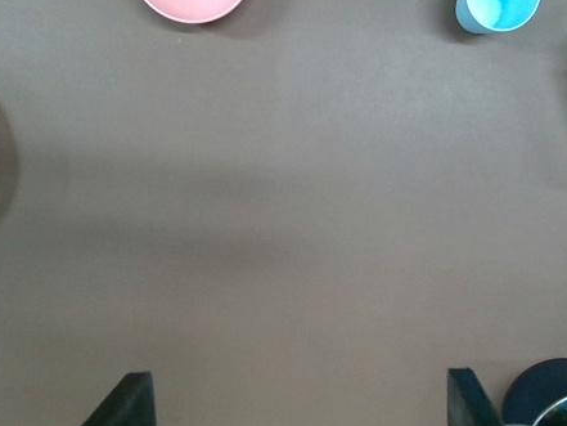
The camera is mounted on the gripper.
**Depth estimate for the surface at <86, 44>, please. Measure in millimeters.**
About 596 millimeters.

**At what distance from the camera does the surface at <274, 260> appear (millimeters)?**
It's about 627 millimeters away.

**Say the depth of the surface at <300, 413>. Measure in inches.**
Roughly 26.2 inches.

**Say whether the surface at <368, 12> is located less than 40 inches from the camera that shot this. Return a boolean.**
True

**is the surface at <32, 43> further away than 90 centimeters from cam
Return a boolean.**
False

